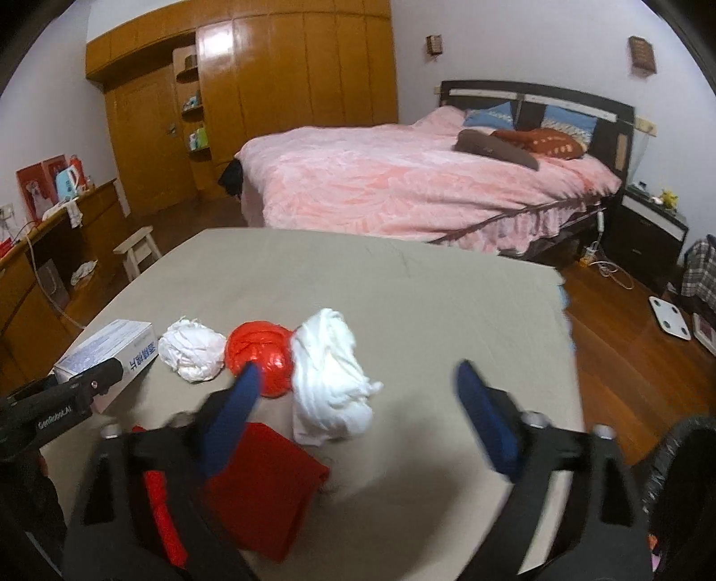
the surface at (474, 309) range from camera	237 mm
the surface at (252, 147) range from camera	1233 mm
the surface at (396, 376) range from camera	189 mm
